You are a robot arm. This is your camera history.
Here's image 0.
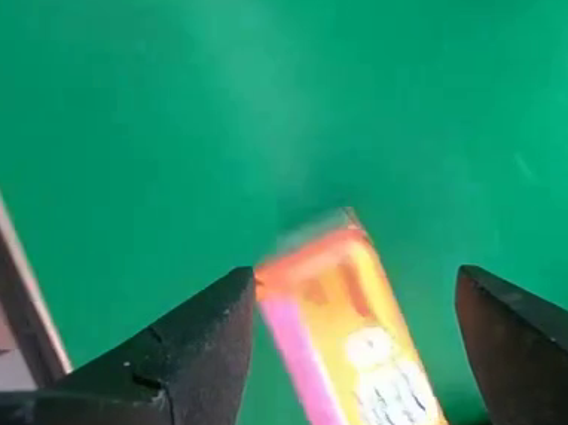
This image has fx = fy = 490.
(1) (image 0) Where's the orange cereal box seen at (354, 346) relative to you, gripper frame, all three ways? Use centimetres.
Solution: Left by 0.1cm, down by 3.7cm, forward by 3.1cm.
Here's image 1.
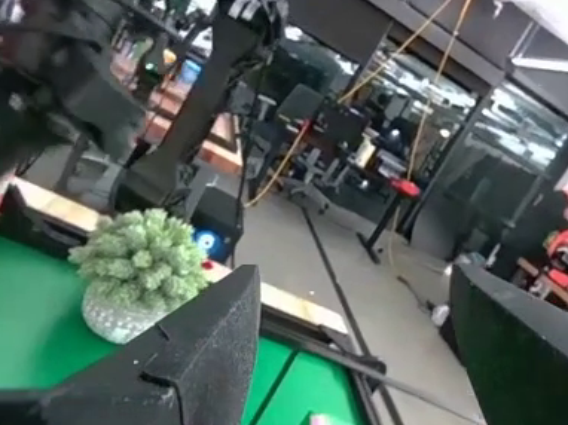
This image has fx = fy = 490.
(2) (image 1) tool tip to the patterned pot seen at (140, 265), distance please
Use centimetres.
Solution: 42.8cm.
